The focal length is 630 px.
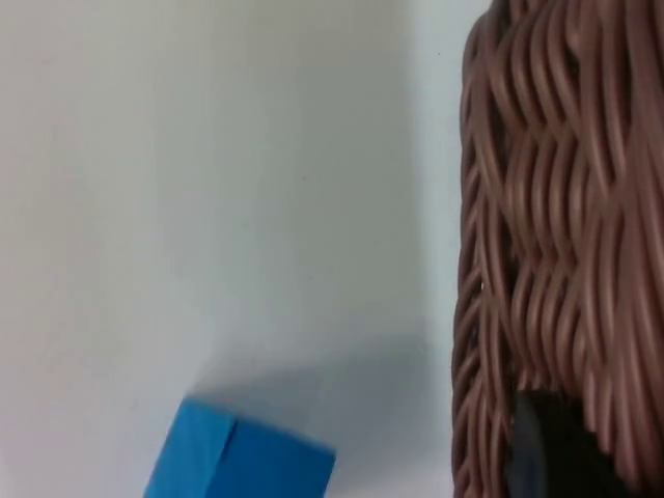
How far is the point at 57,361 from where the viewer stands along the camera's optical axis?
0.240m

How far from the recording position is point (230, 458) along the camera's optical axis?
22.6cm

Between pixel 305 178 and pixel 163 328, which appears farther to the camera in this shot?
pixel 305 178

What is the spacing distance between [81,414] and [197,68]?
147mm

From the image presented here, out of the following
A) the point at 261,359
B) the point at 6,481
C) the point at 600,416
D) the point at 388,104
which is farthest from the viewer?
the point at 388,104

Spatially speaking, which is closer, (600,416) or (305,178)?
(600,416)

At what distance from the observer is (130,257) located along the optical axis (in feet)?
0.836

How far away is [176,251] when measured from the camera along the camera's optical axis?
0.871ft

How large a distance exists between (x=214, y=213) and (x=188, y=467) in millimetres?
104

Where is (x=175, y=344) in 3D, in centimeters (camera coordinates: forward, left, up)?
(26.5, 6.7, -3.5)

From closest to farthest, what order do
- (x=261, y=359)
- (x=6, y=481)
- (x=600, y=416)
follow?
1. (x=600, y=416)
2. (x=6, y=481)
3. (x=261, y=359)

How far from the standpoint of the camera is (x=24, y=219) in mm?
233

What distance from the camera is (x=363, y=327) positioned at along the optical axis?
321 mm

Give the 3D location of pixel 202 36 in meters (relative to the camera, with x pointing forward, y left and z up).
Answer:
(0.272, 0.056, 0.095)

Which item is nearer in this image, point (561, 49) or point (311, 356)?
point (561, 49)

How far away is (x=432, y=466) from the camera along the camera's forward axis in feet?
1.137

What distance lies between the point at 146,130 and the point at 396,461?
0.672ft

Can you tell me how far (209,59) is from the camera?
274mm

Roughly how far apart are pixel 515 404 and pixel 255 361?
0.189 m

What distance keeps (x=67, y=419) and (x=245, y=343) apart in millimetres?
77

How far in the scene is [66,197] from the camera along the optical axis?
0.241m

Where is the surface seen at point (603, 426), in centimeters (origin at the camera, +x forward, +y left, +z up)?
(8.6, -3.6, -2.2)
